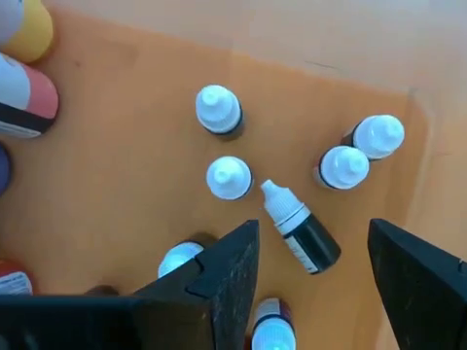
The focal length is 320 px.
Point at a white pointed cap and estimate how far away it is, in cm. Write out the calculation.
Position in the image: (229, 174)
Opposite edges: (219, 158), (238, 197)
Size in the image = sqrt((238 - 219)^2 + (197 - 158)^2) = 43 px
True size ≈ 1.7 cm
Distance = focal length * true size / size in the image = 320 * 1.7 / 43 = 12.7 cm
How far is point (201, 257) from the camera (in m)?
0.075
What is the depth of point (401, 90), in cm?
16.5
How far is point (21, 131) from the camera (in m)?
0.145
